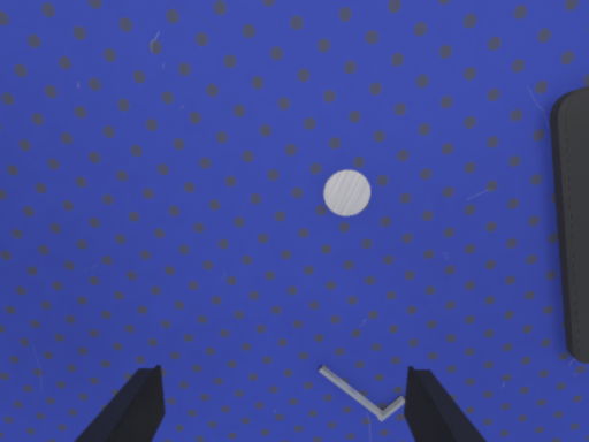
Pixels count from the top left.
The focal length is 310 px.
From the camera's viewpoint, the closer of the coin near <346, 192> and the surface at <544, 371> is the coin near <346, 192>.
The distance from the surface at <572, 185> to the coin near <346, 192> is 11.0 centimetres.
The camera sees the hex key near <361, 398> at a depth of 19.5 centimetres.
